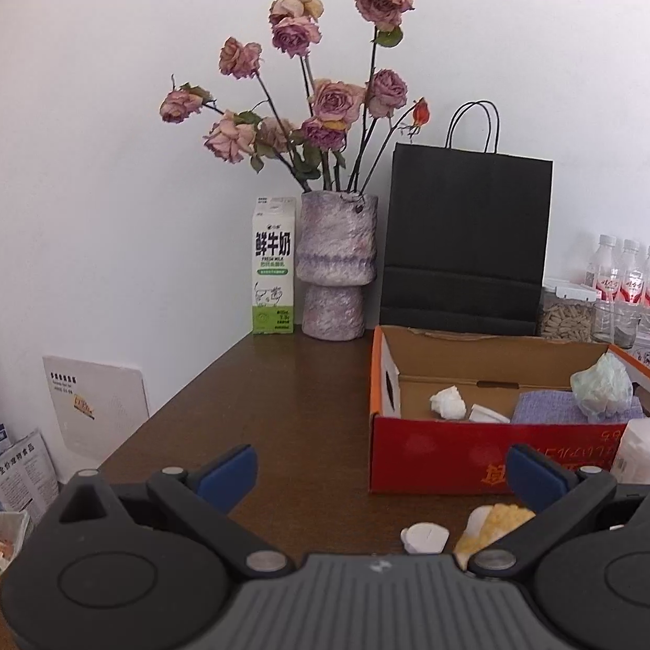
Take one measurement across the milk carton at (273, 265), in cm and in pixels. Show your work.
True span ≈ 7.3 cm
Edges: (251, 264), (294, 266)
Apparent span = √((294 - 251)² + (266 - 264)²) = 43 px
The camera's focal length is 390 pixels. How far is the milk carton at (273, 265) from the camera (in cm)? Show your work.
Depth = focal length × true span / apparent span = 390 × 7.3 / 43 = 66.2 cm
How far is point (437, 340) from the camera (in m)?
0.485
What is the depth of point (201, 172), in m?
0.674
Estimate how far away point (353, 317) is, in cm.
64.7
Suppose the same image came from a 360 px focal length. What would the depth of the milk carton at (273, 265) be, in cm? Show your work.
Depth = focal length × true span / apparent span = 360 × 7.3 / 43 = 61.1 cm
